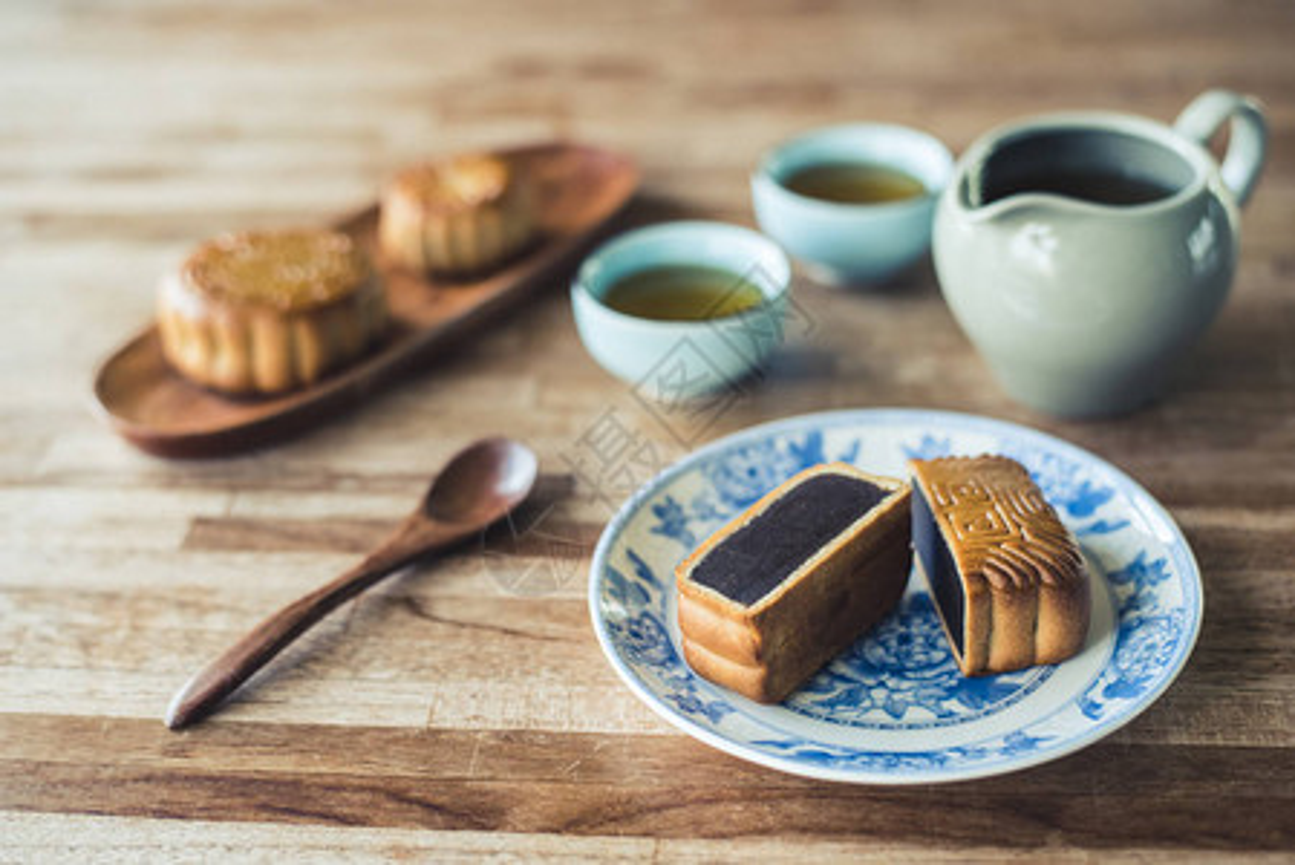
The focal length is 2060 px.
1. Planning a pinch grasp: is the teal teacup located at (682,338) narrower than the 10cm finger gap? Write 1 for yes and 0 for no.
1
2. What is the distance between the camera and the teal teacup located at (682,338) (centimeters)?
63.9cm
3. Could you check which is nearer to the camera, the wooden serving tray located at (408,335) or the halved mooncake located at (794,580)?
The halved mooncake
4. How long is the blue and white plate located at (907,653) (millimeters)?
160mm
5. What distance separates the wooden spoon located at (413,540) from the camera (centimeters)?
59.4cm
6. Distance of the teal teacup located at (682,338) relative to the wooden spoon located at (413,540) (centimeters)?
10.9cm
